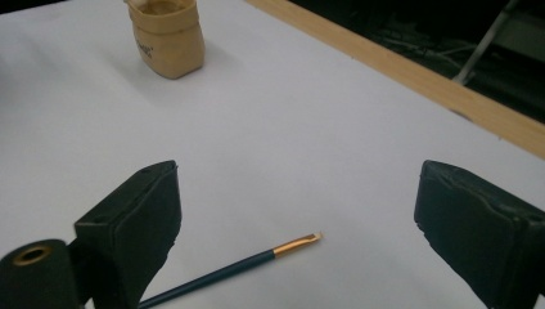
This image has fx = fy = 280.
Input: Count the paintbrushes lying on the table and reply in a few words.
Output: One paintbrush.
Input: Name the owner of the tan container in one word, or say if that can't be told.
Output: Unknown
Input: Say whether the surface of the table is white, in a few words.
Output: Yes, it's white.
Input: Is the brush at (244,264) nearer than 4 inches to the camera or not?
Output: No.
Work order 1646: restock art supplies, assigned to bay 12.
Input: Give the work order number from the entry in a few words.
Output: Work order 1646
